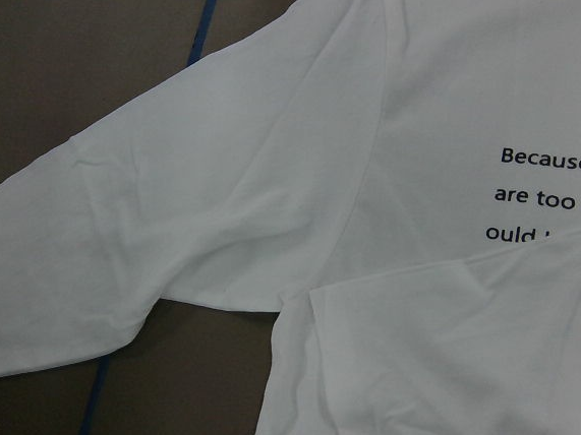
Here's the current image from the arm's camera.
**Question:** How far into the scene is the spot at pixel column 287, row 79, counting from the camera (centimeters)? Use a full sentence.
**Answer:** In this image, the depth of the spot at pixel column 287, row 79 is roughly 33.4 centimeters.

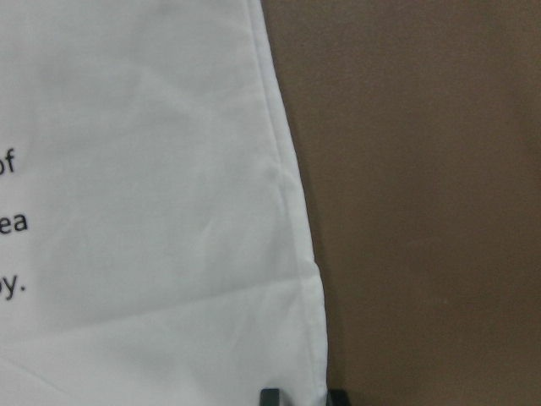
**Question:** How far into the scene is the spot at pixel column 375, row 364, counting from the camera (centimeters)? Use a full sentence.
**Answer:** In this image, the depth of the spot at pixel column 375, row 364 is roughly 15.0 centimeters.

